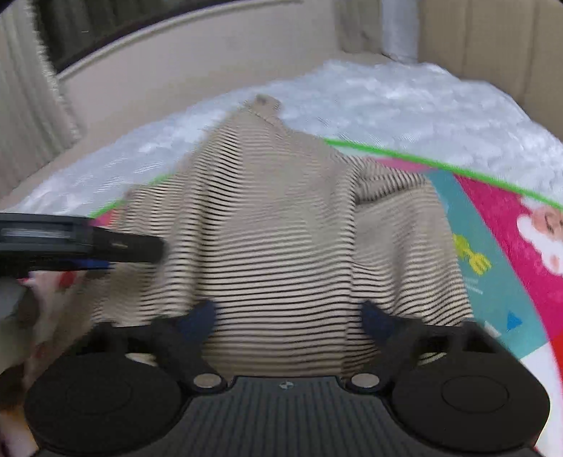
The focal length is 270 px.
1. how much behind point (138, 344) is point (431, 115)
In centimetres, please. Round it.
26 centimetres
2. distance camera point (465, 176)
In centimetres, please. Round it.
23 centimetres
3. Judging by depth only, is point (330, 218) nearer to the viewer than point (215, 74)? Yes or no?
yes
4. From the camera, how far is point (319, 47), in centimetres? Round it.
124 centimetres
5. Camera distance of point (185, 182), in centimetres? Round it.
18 centimetres
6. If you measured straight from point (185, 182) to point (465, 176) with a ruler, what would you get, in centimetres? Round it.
26 centimetres
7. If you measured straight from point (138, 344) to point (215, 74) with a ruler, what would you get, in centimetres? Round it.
136 centimetres
